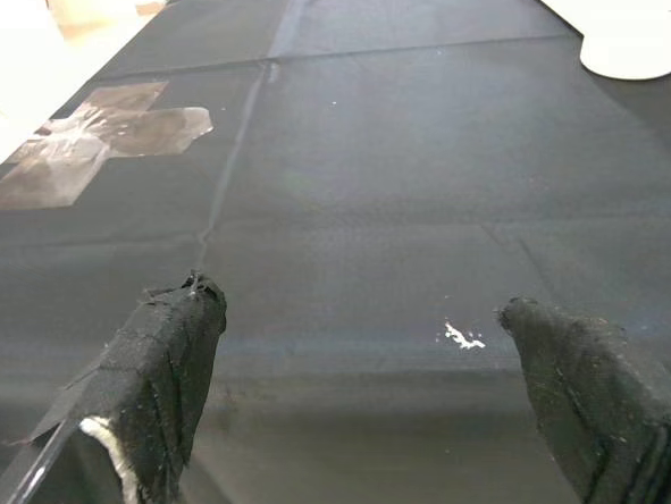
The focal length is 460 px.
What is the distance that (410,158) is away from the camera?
26.3 centimetres

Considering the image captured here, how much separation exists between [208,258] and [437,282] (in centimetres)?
11.0

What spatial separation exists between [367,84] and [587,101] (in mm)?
148

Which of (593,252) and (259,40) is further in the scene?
(259,40)

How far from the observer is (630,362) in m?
0.070

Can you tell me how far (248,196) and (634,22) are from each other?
24.7 centimetres

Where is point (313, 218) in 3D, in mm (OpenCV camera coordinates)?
(-11, -17, 237)

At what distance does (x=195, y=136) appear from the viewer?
311 mm

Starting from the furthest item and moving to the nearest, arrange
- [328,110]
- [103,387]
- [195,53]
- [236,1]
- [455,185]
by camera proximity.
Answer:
[236,1]
[195,53]
[328,110]
[455,185]
[103,387]

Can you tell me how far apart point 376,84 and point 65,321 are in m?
0.252

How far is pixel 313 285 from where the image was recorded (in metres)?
0.205

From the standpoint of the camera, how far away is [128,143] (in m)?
0.315

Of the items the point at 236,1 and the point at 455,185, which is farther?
the point at 236,1

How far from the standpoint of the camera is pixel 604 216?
0.212 m

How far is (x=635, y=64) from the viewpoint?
11.21 inches

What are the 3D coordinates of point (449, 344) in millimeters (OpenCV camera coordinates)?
(43, 35, 176)

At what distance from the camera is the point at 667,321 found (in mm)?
169
